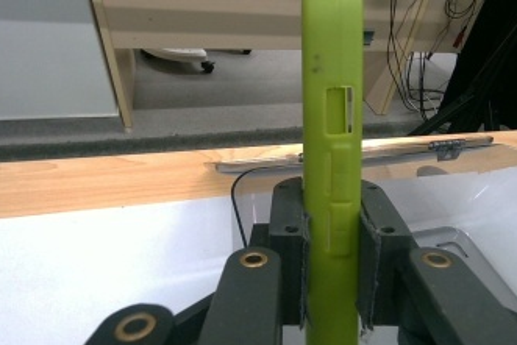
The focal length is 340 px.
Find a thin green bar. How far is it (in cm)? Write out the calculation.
Position in the image: (333, 30)
Edges: (305, 187), (360, 187)
Size in pixels = 360 - 305 = 55 px
Actual size ~ 1.4 cm
Distance = focal length * actual size / size in pixels = 340 * 1.4 / 55 = 8.7 cm
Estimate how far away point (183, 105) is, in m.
1.55
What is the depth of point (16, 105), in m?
1.18
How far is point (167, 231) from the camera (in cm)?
28.2
